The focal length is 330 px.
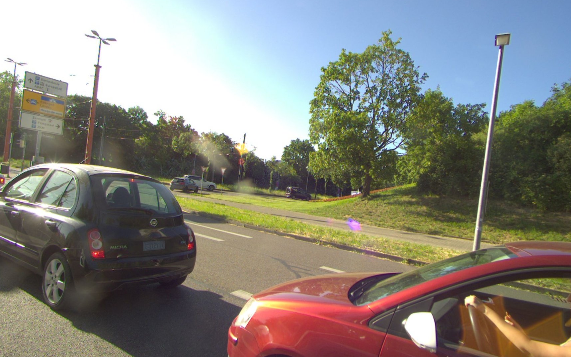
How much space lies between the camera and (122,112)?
72312 millimetres

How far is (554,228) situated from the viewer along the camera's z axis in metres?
15.0

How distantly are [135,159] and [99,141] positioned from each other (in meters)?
8.41

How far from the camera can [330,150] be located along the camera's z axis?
806 inches

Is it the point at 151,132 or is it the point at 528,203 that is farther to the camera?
the point at 151,132

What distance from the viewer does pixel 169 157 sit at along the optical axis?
7410 cm

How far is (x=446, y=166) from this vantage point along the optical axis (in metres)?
20.1

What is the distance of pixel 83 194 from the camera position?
3.58 metres

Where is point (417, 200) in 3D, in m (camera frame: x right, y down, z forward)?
(8.42, 1.37, 20.94)

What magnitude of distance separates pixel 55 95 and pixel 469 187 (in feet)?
84.8

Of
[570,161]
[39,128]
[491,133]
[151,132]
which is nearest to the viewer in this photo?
[491,133]

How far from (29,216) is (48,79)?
69.3ft

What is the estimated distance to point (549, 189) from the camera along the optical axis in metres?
16.9

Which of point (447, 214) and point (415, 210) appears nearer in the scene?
point (447, 214)

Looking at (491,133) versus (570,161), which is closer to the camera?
(491,133)

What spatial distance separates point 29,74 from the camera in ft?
64.4

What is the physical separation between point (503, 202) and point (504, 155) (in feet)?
9.62

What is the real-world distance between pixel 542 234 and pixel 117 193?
17.1 metres

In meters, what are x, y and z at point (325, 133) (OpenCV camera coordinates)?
(2.58, -2.78, 21.43)

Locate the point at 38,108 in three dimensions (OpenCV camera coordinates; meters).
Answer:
(-15.02, -4.06, 20.04)

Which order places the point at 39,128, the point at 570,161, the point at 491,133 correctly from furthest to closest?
1. the point at 39,128
2. the point at 570,161
3. the point at 491,133

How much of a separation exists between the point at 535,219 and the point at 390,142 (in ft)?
36.0

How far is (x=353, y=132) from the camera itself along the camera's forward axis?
63.5 ft
